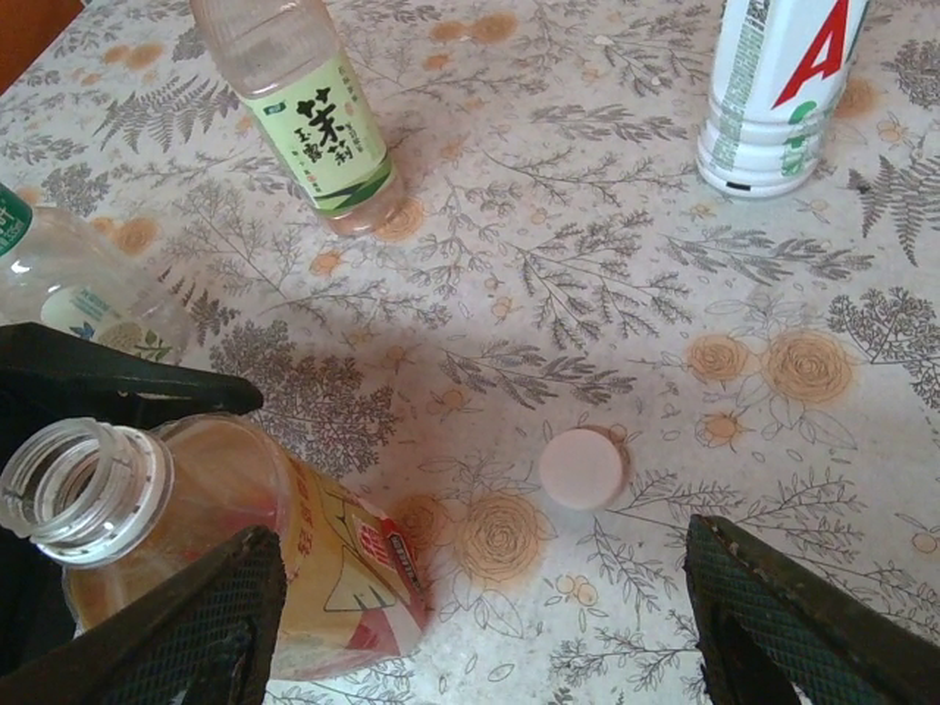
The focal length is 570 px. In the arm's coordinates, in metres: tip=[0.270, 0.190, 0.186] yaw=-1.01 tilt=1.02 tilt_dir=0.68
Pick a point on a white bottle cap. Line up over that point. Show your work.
White bottle cap: at (582, 469)
Spot straight below the gripper: (567, 639)
Offset right in the image ≈ 0.014 m
Offset up in the image ≈ 0.071 m
Image right, in the arm's axes = (cos(yaw), sin(yaw)) = (cos(-1.01), sin(-1.01)) = (0.532, -0.847)
Image up, in the arm's axes = (-sin(yaw), cos(yaw)) = (0.847, 0.532)
Move = offset right · image right + offset up · image up = 0.014 · (0.532, -0.847) + 0.071 · (0.847, 0.532) = (0.068, 0.026) m
Target = tip + move = (0.270, 0.190) + (0.068, 0.026) = (0.338, 0.216) m
Distance to move = √(0.068² + 0.026²) = 0.073 m
Lined up before the move (within 0.02 m)? 0.073 ≥ 0.02, so no
